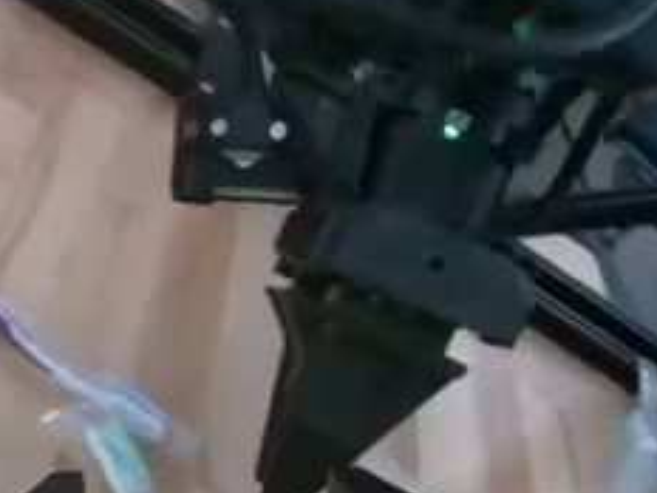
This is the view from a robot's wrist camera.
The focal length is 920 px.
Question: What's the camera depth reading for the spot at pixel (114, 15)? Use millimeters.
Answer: 600

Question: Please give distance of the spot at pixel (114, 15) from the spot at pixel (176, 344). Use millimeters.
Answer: 262

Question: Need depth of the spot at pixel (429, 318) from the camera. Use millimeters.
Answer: 268

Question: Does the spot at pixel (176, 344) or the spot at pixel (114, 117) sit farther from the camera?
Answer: spot at pixel (114, 117)

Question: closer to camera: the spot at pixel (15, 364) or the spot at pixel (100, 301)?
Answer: spot at pixel (15, 364)

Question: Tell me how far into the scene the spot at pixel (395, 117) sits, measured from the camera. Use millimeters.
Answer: 299

